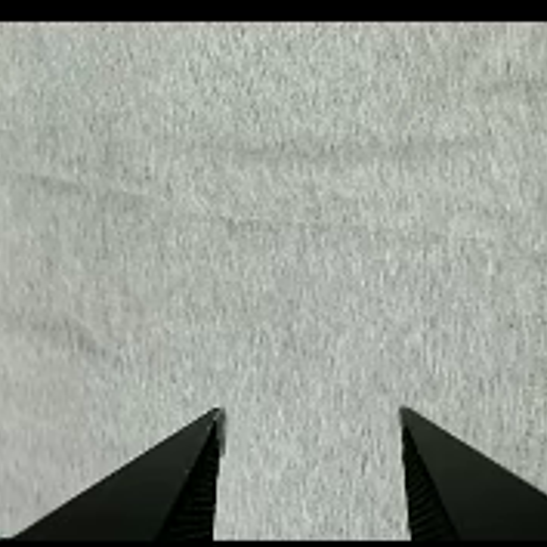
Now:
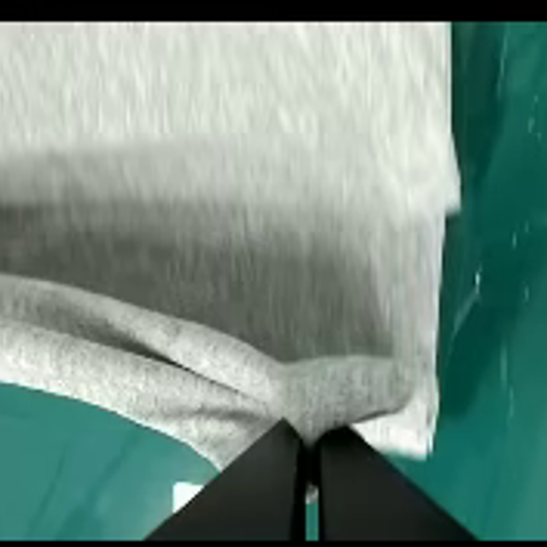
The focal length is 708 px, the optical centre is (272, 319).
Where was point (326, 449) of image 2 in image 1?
on the gripper
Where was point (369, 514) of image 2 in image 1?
on the gripper
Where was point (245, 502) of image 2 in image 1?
on the gripper
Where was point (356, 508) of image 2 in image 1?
on the gripper
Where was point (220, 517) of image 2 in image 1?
on the gripper
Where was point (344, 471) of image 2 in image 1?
on the gripper
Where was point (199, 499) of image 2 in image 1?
on the gripper
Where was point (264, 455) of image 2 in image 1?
on the gripper
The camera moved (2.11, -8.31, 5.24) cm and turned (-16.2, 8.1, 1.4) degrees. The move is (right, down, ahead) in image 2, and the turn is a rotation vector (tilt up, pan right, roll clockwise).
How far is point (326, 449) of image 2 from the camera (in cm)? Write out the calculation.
Same point in image 1: it moves with the camera, so can't triangulate
Estimated depth: about 14.0 cm
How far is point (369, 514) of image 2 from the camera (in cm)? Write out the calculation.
Same point in image 1: it moves with the camera, so can't triangulate
Estimated depth: about 11.2 cm
